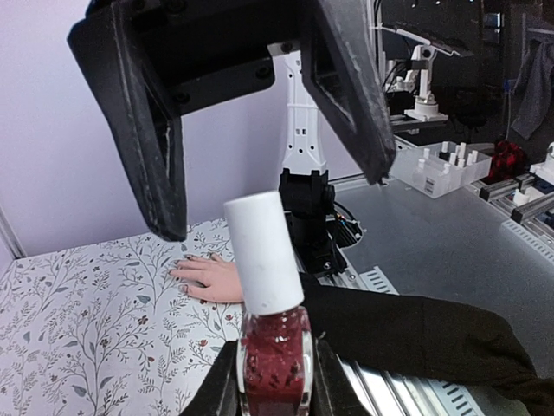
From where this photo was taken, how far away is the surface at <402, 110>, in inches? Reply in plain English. Seen from the camera, the surface at <402, 110> lies at a depth of 47.4in.
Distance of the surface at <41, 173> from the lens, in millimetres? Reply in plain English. The camera is separated from the surface at <41, 173> by 553mm.
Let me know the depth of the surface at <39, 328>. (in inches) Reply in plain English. From the viewpoint of this photo, the surface at <39, 328> is 15.1in away.
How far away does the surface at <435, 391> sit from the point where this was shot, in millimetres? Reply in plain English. In this image, the depth of the surface at <435, 391> is roughly 264mm.
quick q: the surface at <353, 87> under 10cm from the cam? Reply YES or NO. YES
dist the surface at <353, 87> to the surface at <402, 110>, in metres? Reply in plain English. The real-world distance between the surface at <353, 87> and the surface at <402, 110> is approximately 1.319m.
